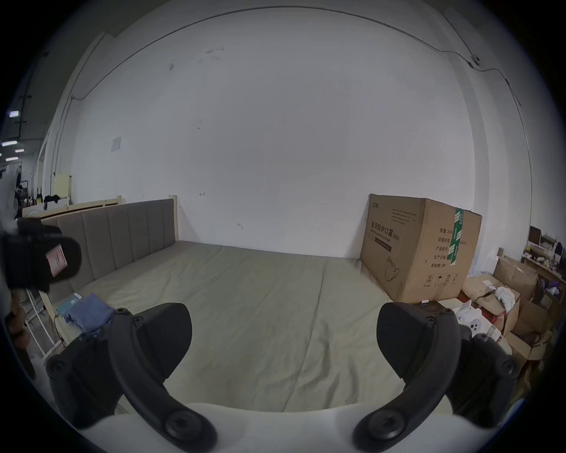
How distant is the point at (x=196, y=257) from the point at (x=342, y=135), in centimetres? 129.3
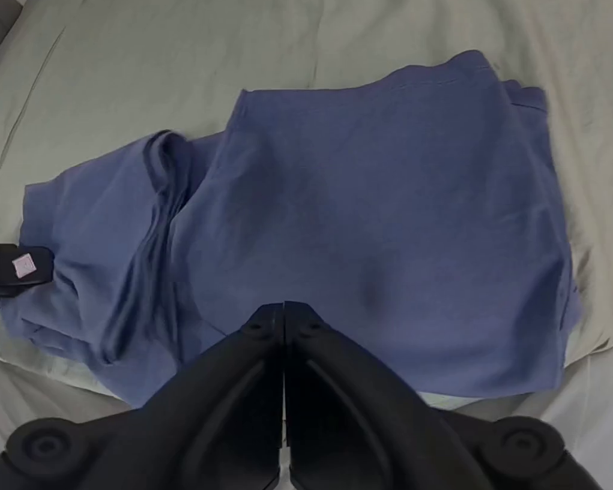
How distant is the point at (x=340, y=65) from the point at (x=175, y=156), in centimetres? 13.8
